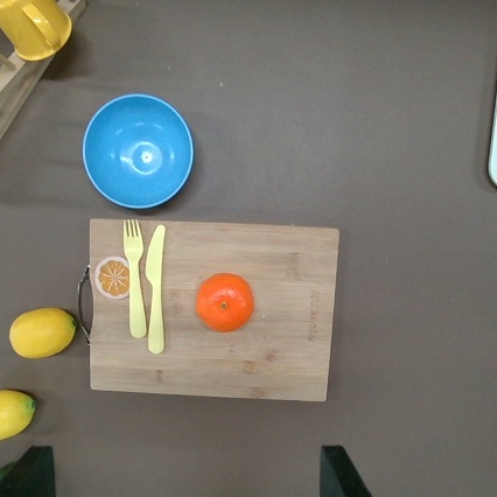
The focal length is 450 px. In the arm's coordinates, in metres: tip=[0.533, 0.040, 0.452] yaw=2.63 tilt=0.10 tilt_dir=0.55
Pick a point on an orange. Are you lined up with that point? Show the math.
Orange: pixel (225, 303)
Spot straight below the gripper: (225, 277)
Gap right in the picture ≈ 0.001 m
Gap up in the picture ≈ -0.029 m
Picture right, in the arm's axes = (cos(yaw), sin(yaw)) = (cos(2.63), sin(2.63)) = (-0.872, 0.490)
Picture up, in the arm's axes = (-sin(yaw), cos(yaw)) = (-0.490, -0.872)
Move = gap right × picture right + gap up × picture up = 0.001 × (-0.872, 0.490) + (-0.029) × (-0.490, -0.872) = (0.013, 0.026) m
Goal = tip + move = (0.533, 0.040) + (0.013, 0.026) = (0.546, 0.066) m
Length of the move = √(0.013² + 0.026²) = 0.029 m
Lined up (within 0.02 m)? 0.029 ≥ 0.02, so no
